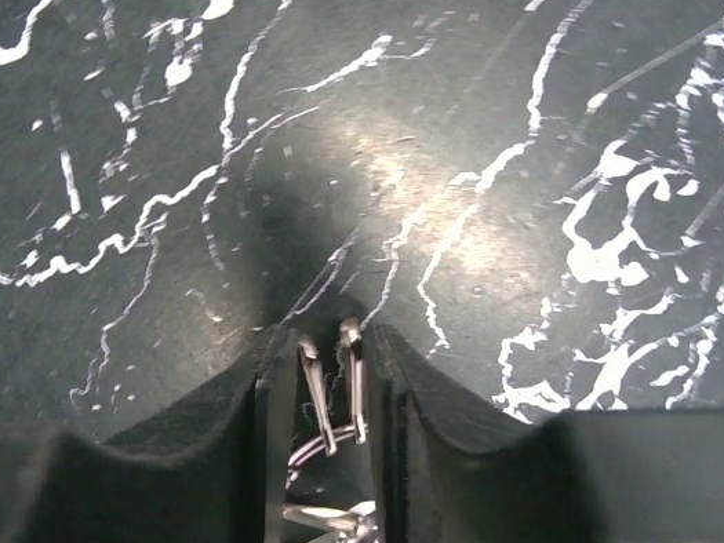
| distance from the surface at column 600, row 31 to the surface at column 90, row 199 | 15.6 cm |
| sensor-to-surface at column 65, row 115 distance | 15.0 cm |
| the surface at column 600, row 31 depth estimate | 15.8 cm |
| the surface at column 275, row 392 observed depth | 9.8 cm |
